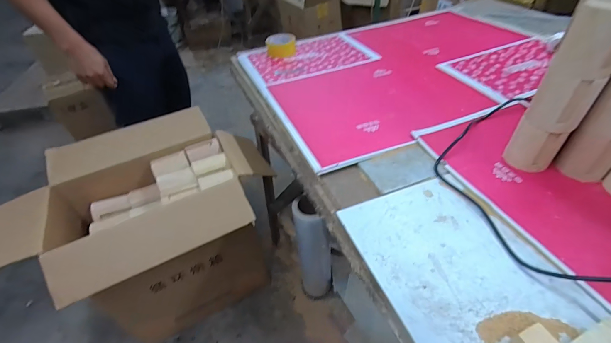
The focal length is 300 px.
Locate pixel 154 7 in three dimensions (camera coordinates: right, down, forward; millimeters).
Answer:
(-507, -554, 1024)

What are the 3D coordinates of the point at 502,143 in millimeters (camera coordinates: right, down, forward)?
(429, -62, 664)

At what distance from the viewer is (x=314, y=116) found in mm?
764

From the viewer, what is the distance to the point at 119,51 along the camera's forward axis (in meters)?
1.01

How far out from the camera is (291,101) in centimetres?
82.1

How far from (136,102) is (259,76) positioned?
47.5cm

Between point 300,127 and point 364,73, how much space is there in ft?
1.14

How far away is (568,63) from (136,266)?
899mm

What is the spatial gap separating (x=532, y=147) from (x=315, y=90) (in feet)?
1.74

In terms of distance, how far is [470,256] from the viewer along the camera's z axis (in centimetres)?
47.2

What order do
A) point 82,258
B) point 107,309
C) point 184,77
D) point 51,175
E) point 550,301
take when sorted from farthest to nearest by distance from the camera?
point 184,77
point 107,309
point 51,175
point 82,258
point 550,301

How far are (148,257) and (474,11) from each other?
58.35 inches

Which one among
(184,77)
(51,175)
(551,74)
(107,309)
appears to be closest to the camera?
(551,74)

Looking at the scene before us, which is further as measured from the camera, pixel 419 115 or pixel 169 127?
pixel 169 127

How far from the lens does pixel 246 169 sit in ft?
2.78

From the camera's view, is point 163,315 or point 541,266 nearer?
point 541,266

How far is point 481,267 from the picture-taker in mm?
459

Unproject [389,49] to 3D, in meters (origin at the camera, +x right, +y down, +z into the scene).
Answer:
(0.295, -0.428, 1.065)

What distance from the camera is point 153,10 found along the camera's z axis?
102.8 cm

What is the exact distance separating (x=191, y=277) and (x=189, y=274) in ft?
0.07

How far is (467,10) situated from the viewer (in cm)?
127.0

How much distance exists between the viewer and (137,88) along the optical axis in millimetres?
1076

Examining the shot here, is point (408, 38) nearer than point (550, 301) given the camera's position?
No
